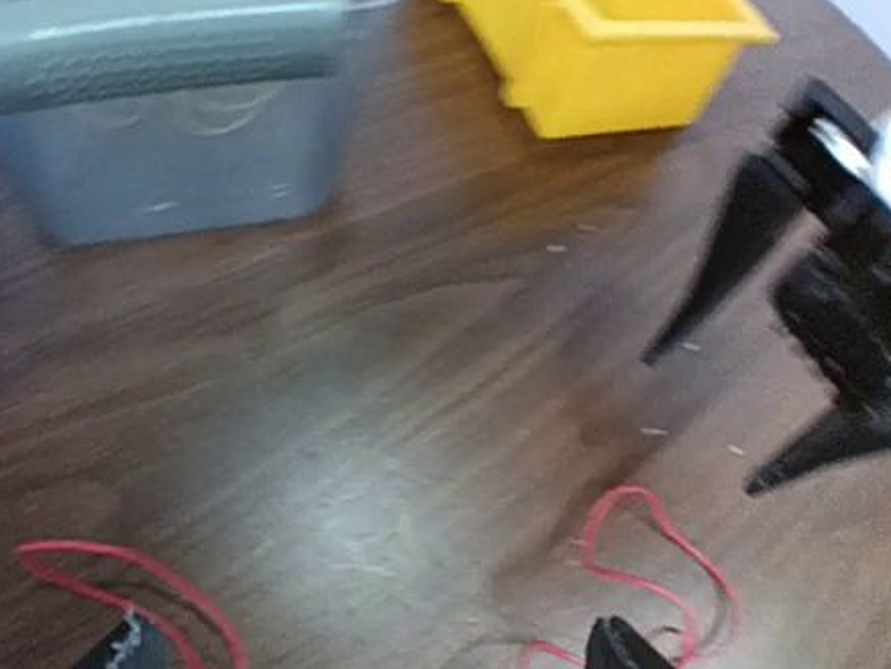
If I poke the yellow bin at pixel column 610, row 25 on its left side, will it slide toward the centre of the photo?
No.
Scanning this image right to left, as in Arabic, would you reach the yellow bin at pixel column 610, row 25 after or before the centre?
Before.
